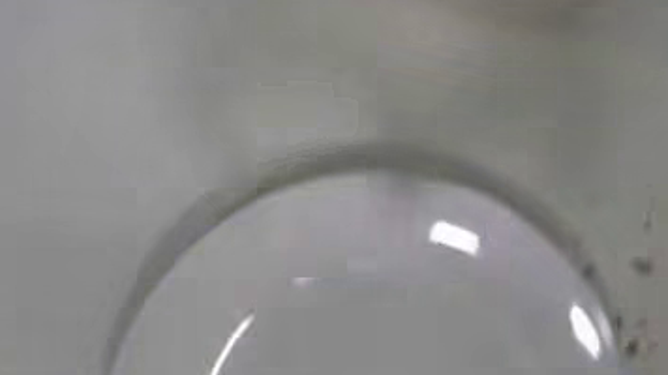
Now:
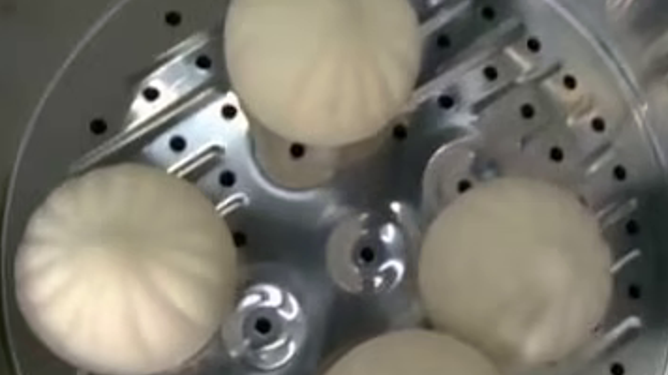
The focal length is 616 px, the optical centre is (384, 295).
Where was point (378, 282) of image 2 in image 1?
out of view
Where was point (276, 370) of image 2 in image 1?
out of view
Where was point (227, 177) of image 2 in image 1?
out of view
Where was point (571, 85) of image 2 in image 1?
out of view
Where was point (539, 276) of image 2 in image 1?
out of view
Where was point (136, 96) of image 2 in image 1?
out of view
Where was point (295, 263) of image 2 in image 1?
out of view
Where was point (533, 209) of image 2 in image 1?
out of view
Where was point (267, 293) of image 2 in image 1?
out of view
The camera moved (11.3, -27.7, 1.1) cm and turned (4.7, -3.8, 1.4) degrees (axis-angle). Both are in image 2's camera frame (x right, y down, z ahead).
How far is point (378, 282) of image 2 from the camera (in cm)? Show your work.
Same point in image 1: out of view, so can't triangulate
Depth ~ 25.6 cm
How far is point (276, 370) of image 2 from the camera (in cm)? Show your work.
Same point in image 1: out of view, so can't triangulate
Depth ~ 25.0 cm
